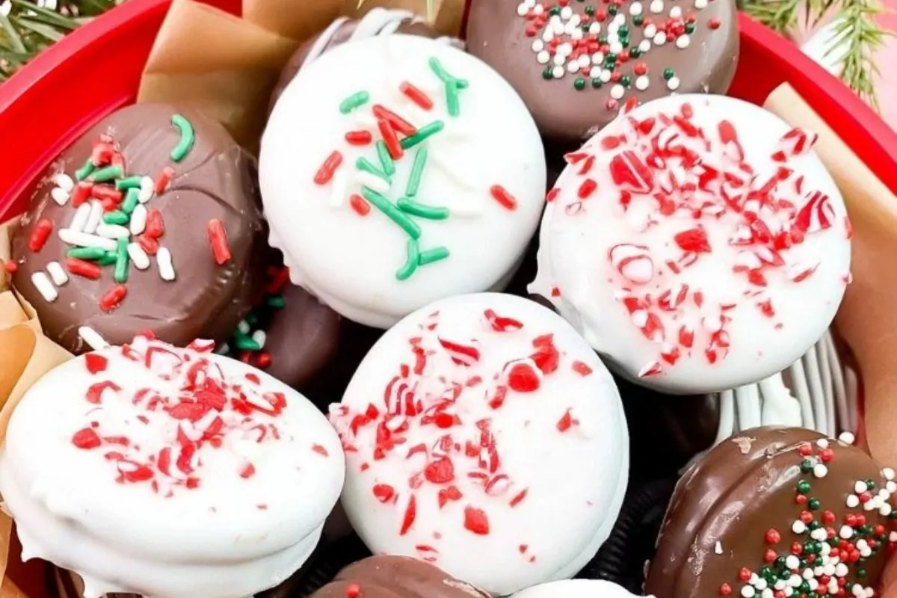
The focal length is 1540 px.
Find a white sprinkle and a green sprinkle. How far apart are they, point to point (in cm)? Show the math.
White sprinkle: at (86, 239), depth ~ 25.0 cm
Green sprinkle: at (392, 211), depth ~ 25.0 cm
Offset across the image ~ 5.0 cm
Depth offset = 25.0 - 25.0 = 0.0 cm
Distance = sqrt(offset across the image**2 + depth offset**2) = sqrt(5.0**2 + 0.0**2) = 5.0 cm
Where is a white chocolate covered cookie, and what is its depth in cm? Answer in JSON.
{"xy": [697, 243], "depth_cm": 24.8}
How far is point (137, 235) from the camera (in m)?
0.251
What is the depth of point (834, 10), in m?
0.305
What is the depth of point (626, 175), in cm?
25.1
